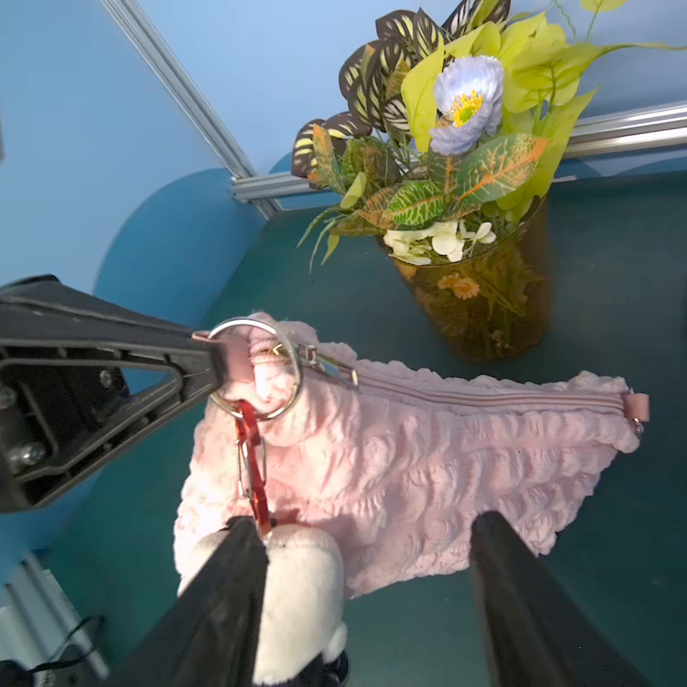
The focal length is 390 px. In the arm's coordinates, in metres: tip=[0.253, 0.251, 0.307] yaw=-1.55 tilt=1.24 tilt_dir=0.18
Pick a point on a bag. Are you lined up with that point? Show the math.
Bag: at (408, 451)
Spot straight below the gripper: (525, 649)
Offset right in the picture ≈ -0.009 m
Offset up in the picture ≈ 0.055 m
Picture right, in the arm's axes = (cos(yaw), sin(yaw)) = (cos(-1.55), sin(-1.55)) = (0.021, -1.000)
Picture up, in the arm's axes = (-sin(yaw), cos(yaw)) = (1.000, 0.021)
Move = offset right · picture right + offset up · picture up = -0.009 · (0.021, -1.000) + 0.055 · (1.000, 0.021) = (0.055, 0.010) m
Target = tip + move = (0.253, 0.251) + (0.055, 0.010) = (0.308, 0.261) m
Distance to move = √(0.055² + 0.010²) = 0.056 m
Lined up (within 0.02 m)? 0.056 ≥ 0.02, so no
